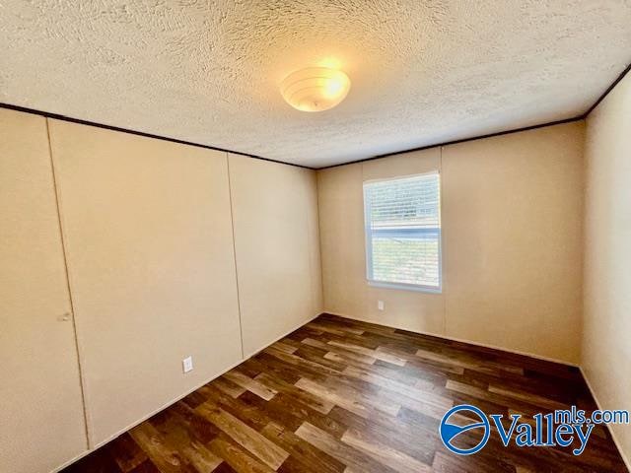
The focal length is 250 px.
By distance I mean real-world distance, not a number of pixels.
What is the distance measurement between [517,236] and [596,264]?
25.0 inches

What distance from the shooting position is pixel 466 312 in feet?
9.25

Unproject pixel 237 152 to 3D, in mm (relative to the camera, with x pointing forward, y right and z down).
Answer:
(2701, -836, -899)

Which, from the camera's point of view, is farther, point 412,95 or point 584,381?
point 584,381

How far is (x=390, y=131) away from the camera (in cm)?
229

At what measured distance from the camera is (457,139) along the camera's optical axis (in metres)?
2.62

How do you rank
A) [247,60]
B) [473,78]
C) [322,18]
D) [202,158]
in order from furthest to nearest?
1. [202,158]
2. [473,78]
3. [247,60]
4. [322,18]

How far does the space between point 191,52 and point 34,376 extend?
2.04 m

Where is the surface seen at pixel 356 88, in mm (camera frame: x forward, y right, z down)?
(1494, 241, -875)

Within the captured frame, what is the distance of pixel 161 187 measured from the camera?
2.12 m

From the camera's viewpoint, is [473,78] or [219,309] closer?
[473,78]

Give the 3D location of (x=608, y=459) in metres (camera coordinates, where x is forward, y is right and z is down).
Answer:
(1.48, 1.72, 1.31)

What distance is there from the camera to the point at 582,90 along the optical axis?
165cm

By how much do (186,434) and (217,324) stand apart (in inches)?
34.6

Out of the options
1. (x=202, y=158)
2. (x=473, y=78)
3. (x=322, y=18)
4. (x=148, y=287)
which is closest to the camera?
(x=322, y=18)

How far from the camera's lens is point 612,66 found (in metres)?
1.37

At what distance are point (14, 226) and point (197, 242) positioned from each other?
3.66 ft

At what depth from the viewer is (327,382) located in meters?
2.32

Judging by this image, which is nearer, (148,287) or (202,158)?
(148,287)

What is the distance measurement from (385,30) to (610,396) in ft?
8.48

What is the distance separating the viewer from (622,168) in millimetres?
1501

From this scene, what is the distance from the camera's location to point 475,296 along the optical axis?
2746 millimetres

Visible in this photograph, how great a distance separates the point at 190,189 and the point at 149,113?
75cm
